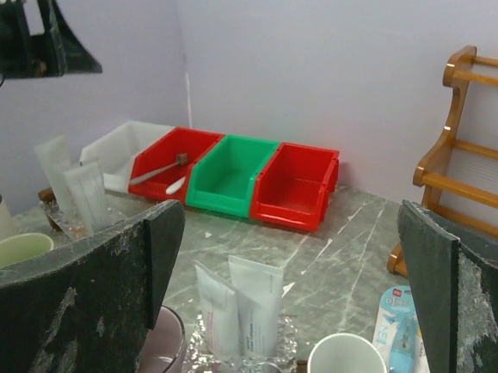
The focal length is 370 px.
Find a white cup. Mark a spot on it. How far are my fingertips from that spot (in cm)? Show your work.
Where the fingertips would meet: at (288, 212), depth ~ 14.9 cm
White cup: at (343, 353), depth ~ 35.2 cm
Ahead = object depth - fingertip depth = 35.2 - 14.9 = 20.3 cm
Right of the fingertips ~ 4.4 cm
Down from the fingertips ~ 16.0 cm
Straight-line distance = sqrt(ahead**2 + right**2 + down**2) = sqrt(20.3**2 + 4.4**2 + 16.0**2) = 26.2 cm
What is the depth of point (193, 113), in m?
0.974
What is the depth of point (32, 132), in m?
0.671
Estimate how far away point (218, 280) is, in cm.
31.1
